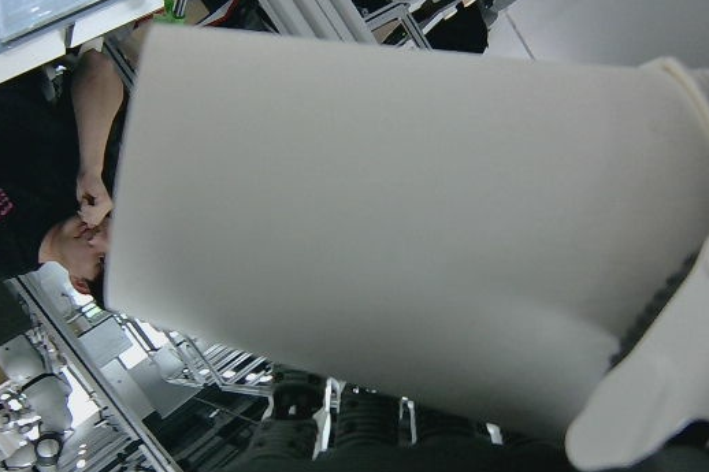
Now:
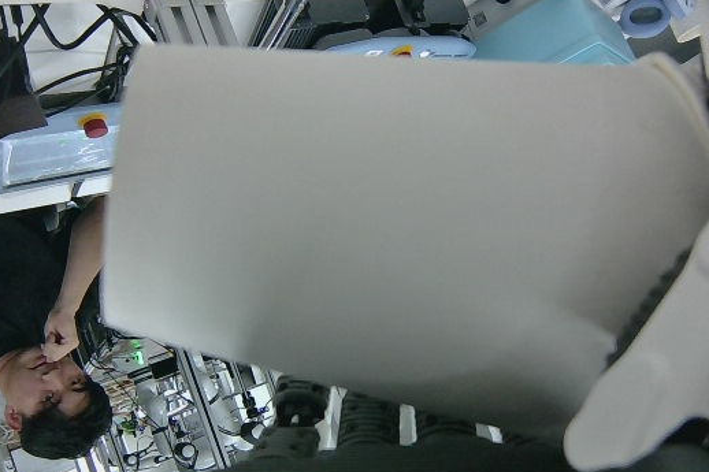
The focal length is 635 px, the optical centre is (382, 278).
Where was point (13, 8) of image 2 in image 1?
out of view
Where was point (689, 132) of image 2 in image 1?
moved
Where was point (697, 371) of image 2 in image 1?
moved
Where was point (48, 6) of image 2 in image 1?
out of view
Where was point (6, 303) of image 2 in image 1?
[34, 179]
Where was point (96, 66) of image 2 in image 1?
out of view
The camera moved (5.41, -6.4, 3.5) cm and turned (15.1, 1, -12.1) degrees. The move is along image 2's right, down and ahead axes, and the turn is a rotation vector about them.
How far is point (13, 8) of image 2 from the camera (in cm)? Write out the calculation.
In image 1: out of view, so can't triangulate
Depth: about 51.5 cm
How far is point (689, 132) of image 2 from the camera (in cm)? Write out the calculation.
In image 1: it moved, so can't triangulate
Depth: about 9.8 cm
